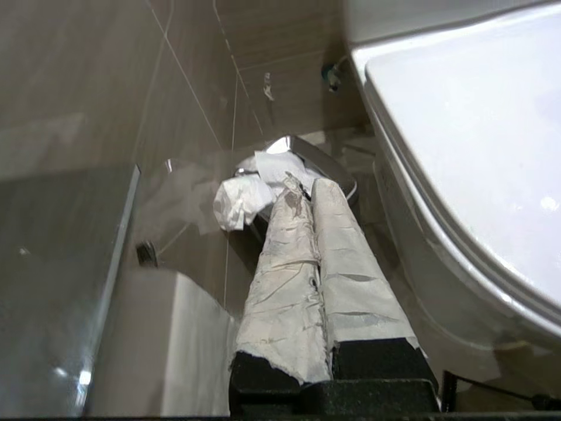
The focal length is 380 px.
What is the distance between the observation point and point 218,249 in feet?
2.140

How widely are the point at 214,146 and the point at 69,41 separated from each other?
40.7cm

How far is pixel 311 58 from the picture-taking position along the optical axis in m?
1.022

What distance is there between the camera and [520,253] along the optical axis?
397 mm

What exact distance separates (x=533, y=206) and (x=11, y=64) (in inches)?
19.94

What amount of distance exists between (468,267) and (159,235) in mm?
363

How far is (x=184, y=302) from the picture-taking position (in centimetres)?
28.7

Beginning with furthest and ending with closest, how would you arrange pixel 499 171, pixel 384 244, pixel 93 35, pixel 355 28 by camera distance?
pixel 384 244
pixel 355 28
pixel 499 171
pixel 93 35

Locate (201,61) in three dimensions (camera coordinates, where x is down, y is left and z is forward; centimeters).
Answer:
(-28.7, 15.2, 73.1)

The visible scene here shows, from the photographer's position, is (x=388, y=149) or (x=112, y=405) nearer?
(x=112, y=405)

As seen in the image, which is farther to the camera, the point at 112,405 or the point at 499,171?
the point at 499,171

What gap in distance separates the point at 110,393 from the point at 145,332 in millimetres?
42

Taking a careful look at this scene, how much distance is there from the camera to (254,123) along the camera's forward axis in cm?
115.8

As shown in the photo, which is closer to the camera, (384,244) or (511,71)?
(511,71)

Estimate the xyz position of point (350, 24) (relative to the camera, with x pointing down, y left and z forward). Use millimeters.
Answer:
(-323, -121, 661)

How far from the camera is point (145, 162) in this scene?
44.6 centimetres

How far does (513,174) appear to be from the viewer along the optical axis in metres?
0.448

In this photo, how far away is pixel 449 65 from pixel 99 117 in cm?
49.1

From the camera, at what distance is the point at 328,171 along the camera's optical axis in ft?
2.440

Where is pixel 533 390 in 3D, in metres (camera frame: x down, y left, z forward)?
(0.337, -0.474, 0.710)

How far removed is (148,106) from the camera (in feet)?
1.550

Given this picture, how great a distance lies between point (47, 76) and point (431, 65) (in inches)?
20.21

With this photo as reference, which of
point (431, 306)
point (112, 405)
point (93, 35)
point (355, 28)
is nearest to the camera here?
point (112, 405)
